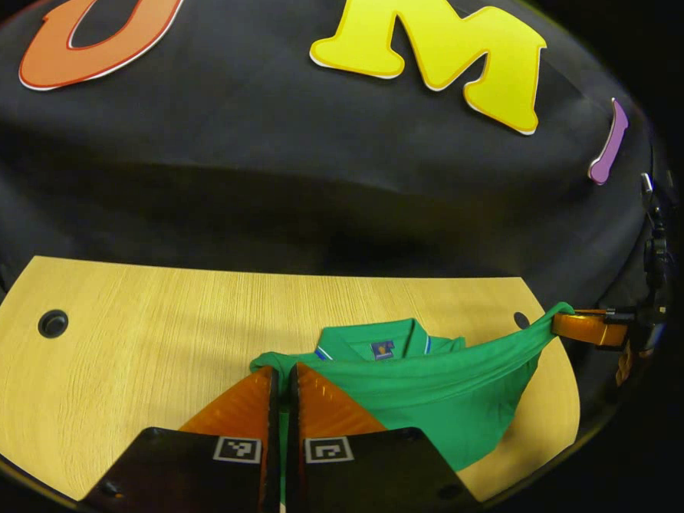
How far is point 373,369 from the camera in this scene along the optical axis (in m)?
0.204

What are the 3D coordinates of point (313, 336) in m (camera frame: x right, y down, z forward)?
(-0.031, 0.105, 0.271)

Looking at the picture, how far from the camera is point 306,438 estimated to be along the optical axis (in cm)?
5.8

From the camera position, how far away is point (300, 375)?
0.394ft

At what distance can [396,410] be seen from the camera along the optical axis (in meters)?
0.185

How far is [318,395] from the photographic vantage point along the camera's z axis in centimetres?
9.8

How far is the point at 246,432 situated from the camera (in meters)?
0.061

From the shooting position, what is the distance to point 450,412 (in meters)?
0.195

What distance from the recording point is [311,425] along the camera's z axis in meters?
0.072

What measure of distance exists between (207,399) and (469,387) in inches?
11.54

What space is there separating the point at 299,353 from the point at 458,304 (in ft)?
0.940

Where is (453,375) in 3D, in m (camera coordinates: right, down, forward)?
(0.133, 0.147, 0.227)

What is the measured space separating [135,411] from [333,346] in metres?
0.239

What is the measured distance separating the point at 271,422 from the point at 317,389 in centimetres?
3.5

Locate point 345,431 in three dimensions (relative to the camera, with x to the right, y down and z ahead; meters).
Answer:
(0.005, 0.072, 0.068)

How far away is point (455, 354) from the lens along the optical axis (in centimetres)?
23.8

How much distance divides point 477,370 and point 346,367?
0.586 feet

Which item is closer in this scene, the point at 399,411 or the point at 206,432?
the point at 206,432

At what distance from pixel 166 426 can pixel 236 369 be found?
11.3 centimetres
